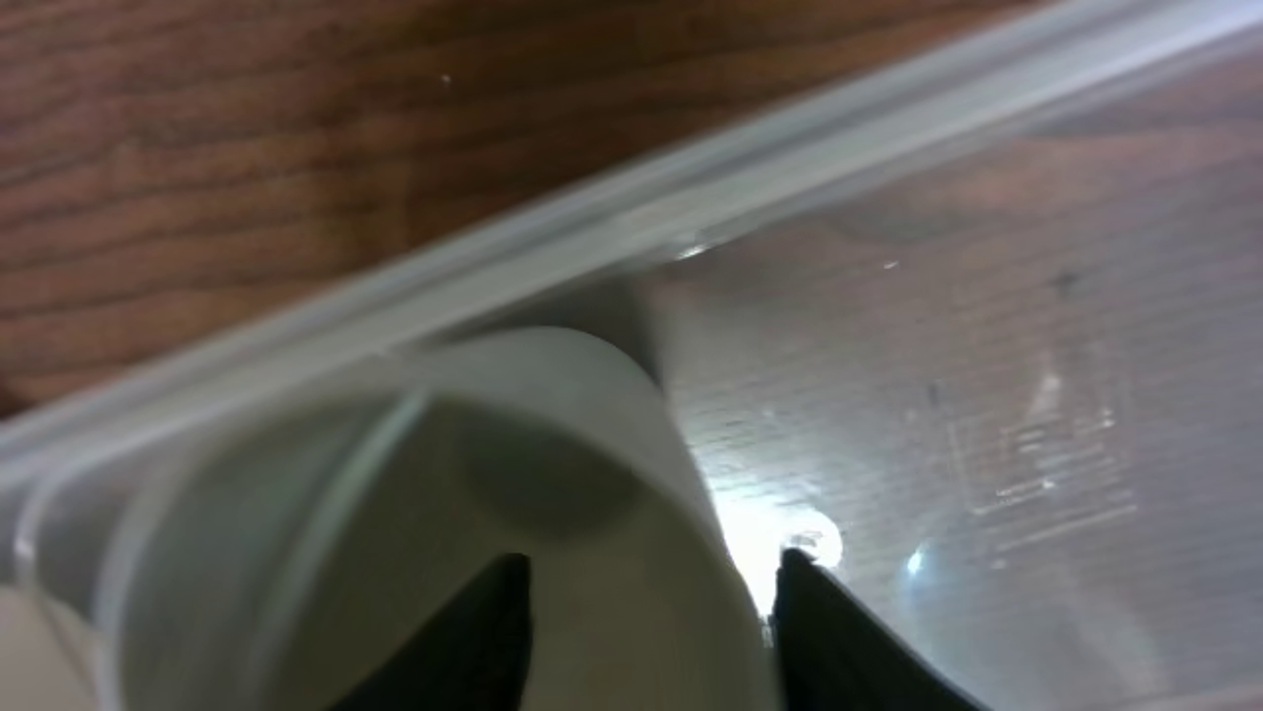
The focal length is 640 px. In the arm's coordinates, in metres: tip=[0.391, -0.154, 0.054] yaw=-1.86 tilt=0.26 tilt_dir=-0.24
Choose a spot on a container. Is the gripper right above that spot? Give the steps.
Container: at (922, 283)
Where the gripper would land: (635, 450)
Offset right in the image ≈ 0.066 m
Offset up in the image ≈ 0.039 m
Image right, in the arm's axes = (cos(yaw), sin(yaw)) = (cos(-1.86), sin(-1.86)) = (-0.285, -0.958)
Image up, in the arm's axes = (-sin(yaw), cos(yaw)) = (0.958, -0.285)
Move = offset right * image right + offset up * image up = 0.066 * (-0.285, -0.958) + 0.039 * (0.958, -0.285) = (0.019, -0.074) m
Target = tip + move = (0.391, -0.154) + (0.019, -0.074) = (0.410, -0.228) m
Length of the move = sqrt(0.019^2 + (-0.074)^2) = 0.076 m
Lined up (within 0.02 m)? 0.076 >= 0.02, so no
